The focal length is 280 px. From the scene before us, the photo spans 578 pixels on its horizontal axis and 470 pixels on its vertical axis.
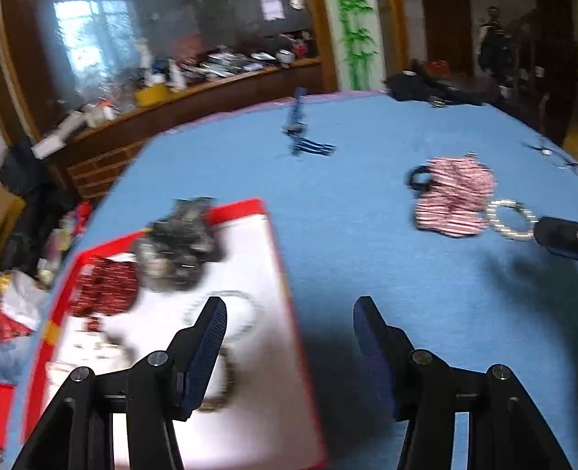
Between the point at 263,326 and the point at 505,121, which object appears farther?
the point at 505,121

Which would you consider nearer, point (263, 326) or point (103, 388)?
point (103, 388)

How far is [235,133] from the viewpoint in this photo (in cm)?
56.1

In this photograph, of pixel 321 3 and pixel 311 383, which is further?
pixel 321 3

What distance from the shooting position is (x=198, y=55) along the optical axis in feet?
2.70

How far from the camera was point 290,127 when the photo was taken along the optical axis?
19.92 inches

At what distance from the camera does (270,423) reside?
15.7 cm

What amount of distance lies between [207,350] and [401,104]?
0.65 meters

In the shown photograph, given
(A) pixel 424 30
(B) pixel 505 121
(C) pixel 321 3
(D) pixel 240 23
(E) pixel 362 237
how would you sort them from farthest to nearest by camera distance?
(A) pixel 424 30
(D) pixel 240 23
(C) pixel 321 3
(B) pixel 505 121
(E) pixel 362 237

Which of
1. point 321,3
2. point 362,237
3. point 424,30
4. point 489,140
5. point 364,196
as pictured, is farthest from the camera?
point 424,30

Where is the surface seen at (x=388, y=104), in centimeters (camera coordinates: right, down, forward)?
(23.1, -30.3, 57.4)

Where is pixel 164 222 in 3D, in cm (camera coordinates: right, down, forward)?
(-12.6, -1.3, 26.4)

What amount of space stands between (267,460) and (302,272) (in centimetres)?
16.4

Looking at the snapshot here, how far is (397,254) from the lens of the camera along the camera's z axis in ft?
0.83

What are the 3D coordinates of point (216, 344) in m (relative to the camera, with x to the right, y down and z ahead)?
(-0.027, 0.041, 0.096)

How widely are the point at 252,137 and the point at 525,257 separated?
1.624 ft

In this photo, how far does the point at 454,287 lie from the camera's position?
0.689 feet

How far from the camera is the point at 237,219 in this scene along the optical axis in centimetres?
31.7

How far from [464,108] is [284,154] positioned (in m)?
0.45

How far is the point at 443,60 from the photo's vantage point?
330.7 cm

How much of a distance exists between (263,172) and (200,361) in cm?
35.8

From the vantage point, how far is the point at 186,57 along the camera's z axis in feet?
2.70

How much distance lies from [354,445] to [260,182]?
33.7cm
